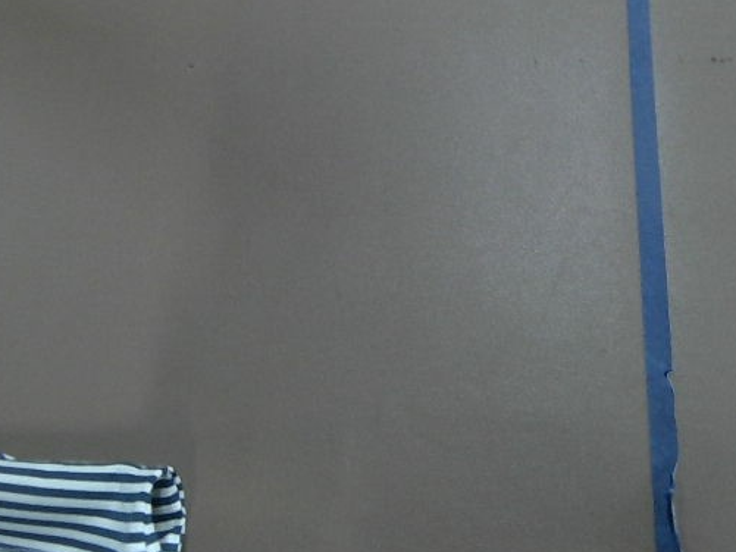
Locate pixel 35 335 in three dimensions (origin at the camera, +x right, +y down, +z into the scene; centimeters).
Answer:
(-14.5, 2.6, 29.4)

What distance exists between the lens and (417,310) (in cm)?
28.2

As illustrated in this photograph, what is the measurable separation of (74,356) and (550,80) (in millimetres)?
246

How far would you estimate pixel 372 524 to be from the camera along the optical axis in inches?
9.89

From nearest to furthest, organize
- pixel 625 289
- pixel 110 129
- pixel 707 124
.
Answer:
1. pixel 625 289
2. pixel 707 124
3. pixel 110 129

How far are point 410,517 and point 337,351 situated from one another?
0.234 feet

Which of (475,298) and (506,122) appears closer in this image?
(475,298)

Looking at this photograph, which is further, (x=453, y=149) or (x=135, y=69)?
(x=135, y=69)

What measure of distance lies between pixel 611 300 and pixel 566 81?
10.8cm

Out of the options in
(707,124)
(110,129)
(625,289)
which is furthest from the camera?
(110,129)

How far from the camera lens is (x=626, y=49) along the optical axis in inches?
12.61

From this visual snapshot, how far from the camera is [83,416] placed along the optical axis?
278 mm

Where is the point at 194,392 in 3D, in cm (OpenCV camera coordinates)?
(-7.1, 4.8, 27.7)

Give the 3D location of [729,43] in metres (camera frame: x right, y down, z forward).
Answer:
(0.165, -0.106, 0.315)

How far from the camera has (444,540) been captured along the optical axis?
247mm

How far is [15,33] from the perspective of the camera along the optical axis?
0.363 meters

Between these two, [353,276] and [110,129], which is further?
[110,129]

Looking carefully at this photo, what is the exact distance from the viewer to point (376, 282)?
11.36 inches

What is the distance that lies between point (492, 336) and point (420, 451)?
2.14 inches

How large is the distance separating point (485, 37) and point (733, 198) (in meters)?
0.134

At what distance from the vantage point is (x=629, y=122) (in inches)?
12.02

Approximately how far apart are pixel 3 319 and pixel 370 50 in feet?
0.693

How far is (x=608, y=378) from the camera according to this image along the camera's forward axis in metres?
0.263
